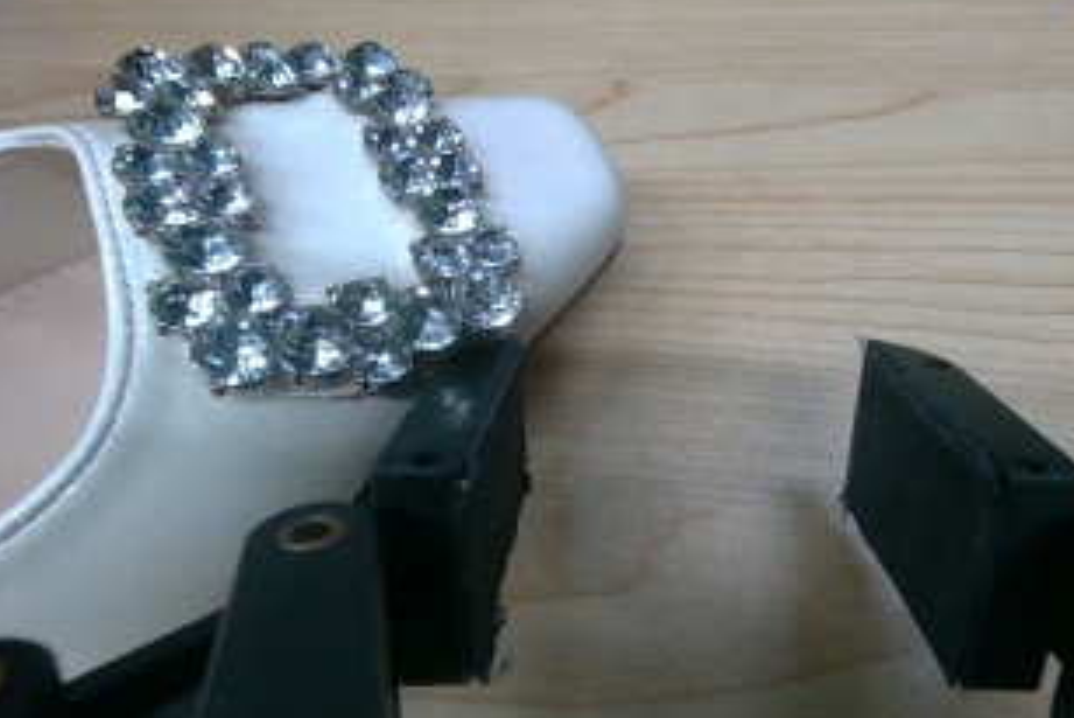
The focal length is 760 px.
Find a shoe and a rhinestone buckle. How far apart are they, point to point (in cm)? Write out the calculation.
Shoe: at (82, 481), depth ≈ 8.4 cm
Rhinestone buckle: at (365, 337), depth ≈ 9.5 cm
Difference across the image ≈ 3.2 cm
Depth difference = 9.5 − 8.4 = 1.1 cm
Distance = √(difference across the image² + depth difference²) = √(3.2² + 1.1²) = 3.4 cm
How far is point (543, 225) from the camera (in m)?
0.117
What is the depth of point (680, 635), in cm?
10.8
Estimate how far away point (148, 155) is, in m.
0.093
